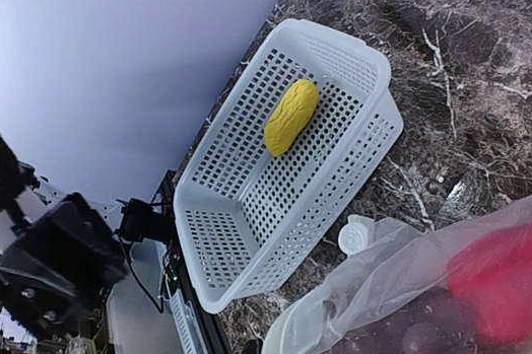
Weighing the red pepper at (520, 260) against the lumpy yellow fruit at (298, 104) for camera distance, the nearer is the red pepper.
At full length, the lumpy yellow fruit at (298, 104) measures close to 0.115 meters.
Measured across, the lumpy yellow fruit at (298, 104) comes to 0.046 meters.
